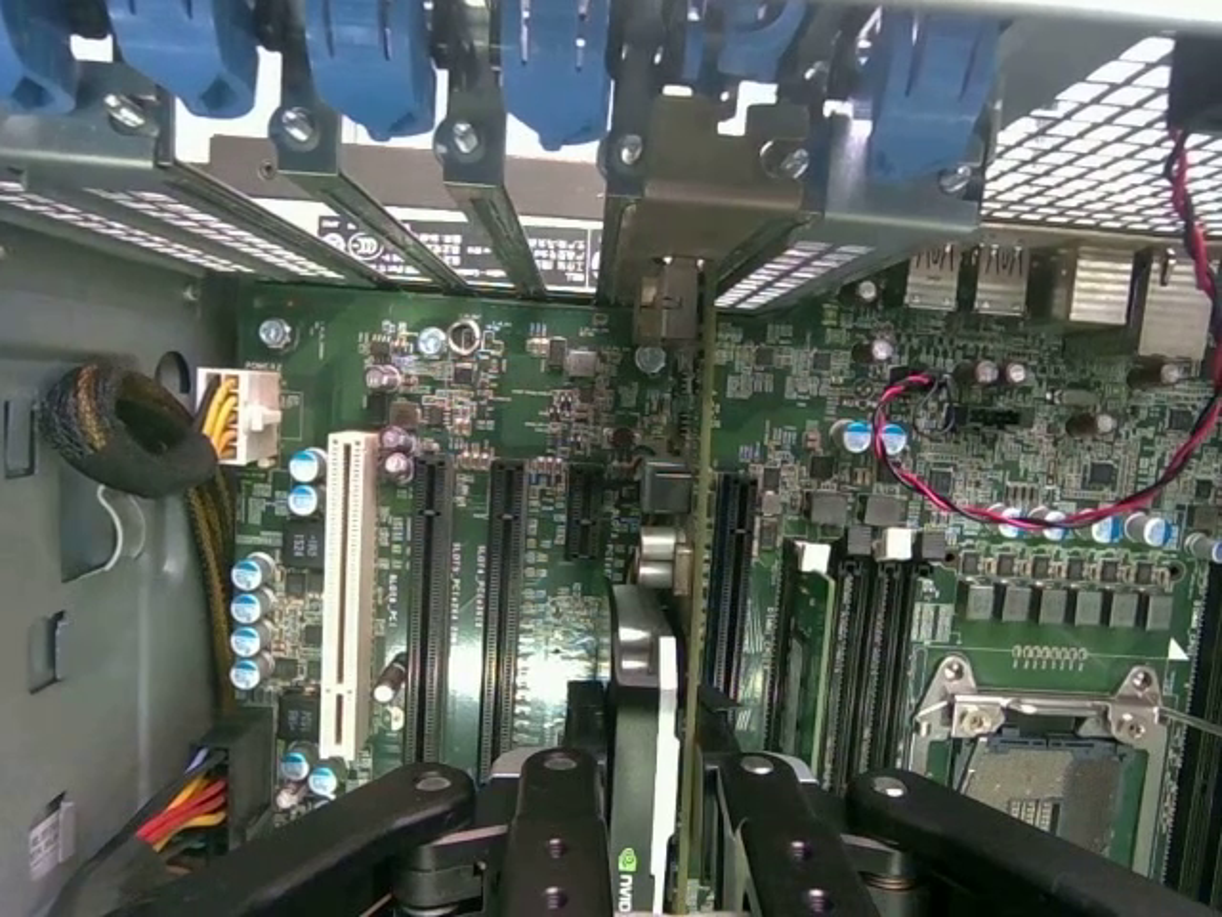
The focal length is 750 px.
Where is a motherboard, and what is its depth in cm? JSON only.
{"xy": [451, 511], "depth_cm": 20.4}
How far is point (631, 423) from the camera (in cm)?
20.5
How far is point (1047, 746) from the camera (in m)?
0.21
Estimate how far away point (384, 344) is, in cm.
20.1
